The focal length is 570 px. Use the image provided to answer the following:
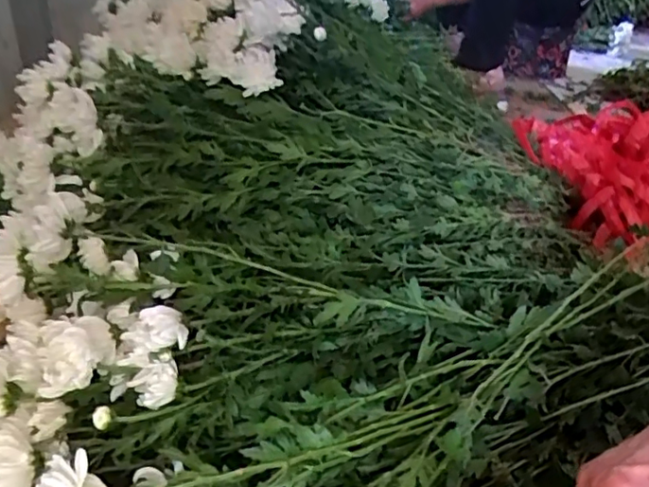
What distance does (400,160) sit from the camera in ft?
2.58

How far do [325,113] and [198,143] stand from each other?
0.677 feet

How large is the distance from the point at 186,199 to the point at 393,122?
1.127 ft

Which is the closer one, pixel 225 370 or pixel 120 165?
pixel 225 370

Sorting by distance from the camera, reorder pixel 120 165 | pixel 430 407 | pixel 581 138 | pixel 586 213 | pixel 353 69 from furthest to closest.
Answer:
pixel 581 138 > pixel 586 213 > pixel 353 69 > pixel 120 165 > pixel 430 407

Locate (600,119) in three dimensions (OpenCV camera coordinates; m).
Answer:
(0.599, -0.268, 1.214)

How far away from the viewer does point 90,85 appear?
699mm

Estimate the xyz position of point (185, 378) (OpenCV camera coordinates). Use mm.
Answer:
(-116, 113, 492)

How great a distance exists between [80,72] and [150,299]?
1.091 ft

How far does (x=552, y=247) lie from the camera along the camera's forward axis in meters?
0.83

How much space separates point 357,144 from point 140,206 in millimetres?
296

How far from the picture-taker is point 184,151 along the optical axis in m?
0.65

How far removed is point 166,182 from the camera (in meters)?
0.64

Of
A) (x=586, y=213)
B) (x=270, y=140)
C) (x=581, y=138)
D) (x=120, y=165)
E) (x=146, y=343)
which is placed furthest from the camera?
(x=581, y=138)

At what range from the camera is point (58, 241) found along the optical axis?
0.52 metres

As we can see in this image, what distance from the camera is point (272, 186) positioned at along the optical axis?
682 mm

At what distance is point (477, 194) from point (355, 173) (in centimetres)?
22.0

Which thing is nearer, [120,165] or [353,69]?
[120,165]

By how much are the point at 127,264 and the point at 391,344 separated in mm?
266

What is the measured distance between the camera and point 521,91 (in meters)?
1.97

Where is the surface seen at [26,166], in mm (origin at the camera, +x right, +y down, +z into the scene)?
(-286, -75, 567)

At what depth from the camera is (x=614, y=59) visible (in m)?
2.38

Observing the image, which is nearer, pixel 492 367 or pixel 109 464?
pixel 109 464
